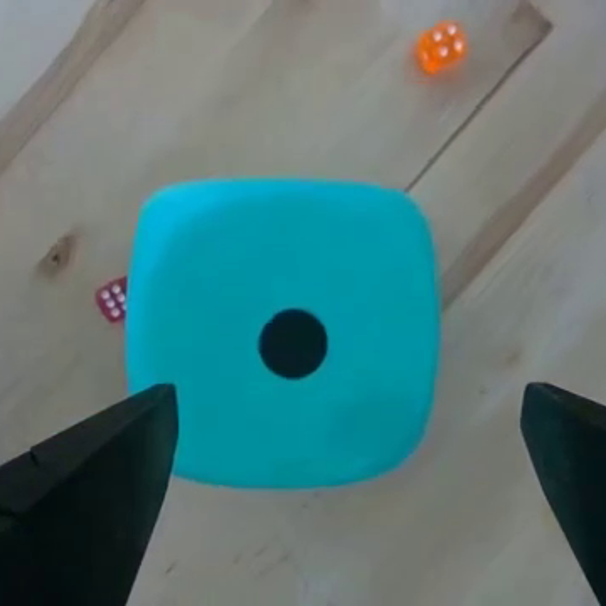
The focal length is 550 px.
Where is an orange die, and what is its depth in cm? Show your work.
Location: (443, 44)
Edges: (418, 58), (463, 35)
Apparent size = sqrt((463 - 418)^2 + (58 - 35)^2) = 51 px
Real size: about 1.8 cm
Distance from the camera = focal length * real size / apparent size = 550 * 1.8 / 51 = 19.4 cm
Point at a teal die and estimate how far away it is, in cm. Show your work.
Location: (283, 276)
Edges: (127, 334), (438, 334)
Apparent size = 438 - 127 = 311 px
Real size: about 7.9 cm
Distance from the camera = focal length * real size / apparent size = 550 * 7.9 / 311 = 14.0 cm
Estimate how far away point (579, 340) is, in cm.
22.8
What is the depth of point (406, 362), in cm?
13.9
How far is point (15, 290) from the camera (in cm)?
20.4
